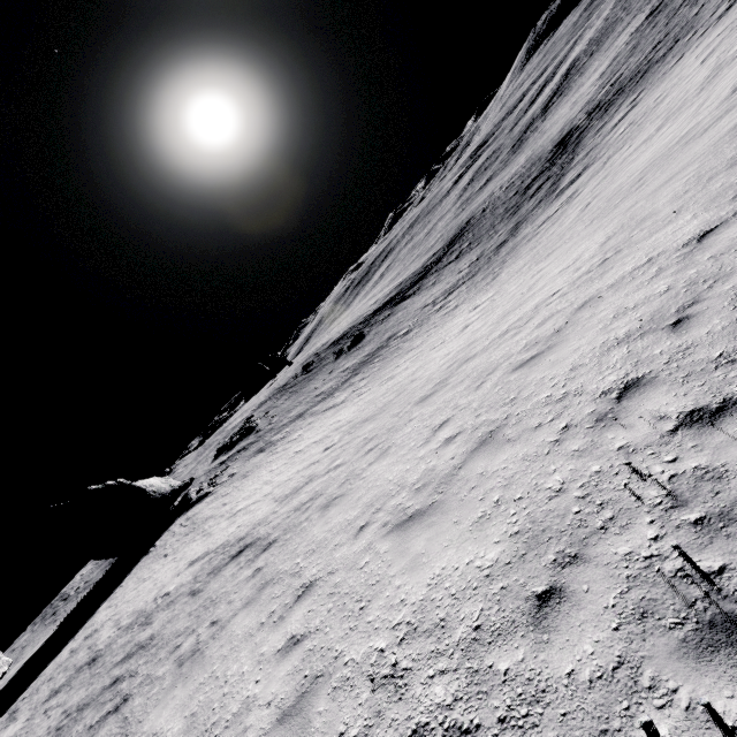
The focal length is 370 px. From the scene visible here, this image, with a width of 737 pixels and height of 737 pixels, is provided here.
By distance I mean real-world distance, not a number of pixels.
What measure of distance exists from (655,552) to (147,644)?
12.8 meters

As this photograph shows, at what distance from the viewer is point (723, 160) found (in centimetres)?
883

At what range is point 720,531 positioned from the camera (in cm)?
269

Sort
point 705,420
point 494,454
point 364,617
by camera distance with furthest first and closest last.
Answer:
point 494,454, point 364,617, point 705,420

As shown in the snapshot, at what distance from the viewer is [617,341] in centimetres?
568

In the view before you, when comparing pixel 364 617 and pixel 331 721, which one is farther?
pixel 364 617

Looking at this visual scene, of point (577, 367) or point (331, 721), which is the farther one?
point (577, 367)

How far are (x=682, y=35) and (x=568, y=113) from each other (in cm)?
1555

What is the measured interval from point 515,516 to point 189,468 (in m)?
48.4

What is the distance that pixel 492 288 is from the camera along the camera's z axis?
2153 cm

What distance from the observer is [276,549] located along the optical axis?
9.28 m

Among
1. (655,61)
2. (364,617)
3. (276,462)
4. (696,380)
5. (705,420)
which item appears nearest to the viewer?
(705,420)

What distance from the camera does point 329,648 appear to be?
15.1ft

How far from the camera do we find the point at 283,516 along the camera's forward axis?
11508 millimetres

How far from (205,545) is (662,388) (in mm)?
16931

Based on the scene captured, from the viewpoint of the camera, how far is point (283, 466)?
18859 mm

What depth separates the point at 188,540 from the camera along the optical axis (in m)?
18.5

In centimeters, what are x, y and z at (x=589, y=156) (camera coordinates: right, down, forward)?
(1617, -1558, 2702)

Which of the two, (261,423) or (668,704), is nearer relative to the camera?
(668,704)

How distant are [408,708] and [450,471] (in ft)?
11.0

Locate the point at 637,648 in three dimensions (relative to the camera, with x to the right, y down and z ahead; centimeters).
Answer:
(179, 187, 245)

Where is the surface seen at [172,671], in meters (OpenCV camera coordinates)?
(-4.08, 6.30, 7.66)

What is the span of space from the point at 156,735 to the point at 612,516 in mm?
7786
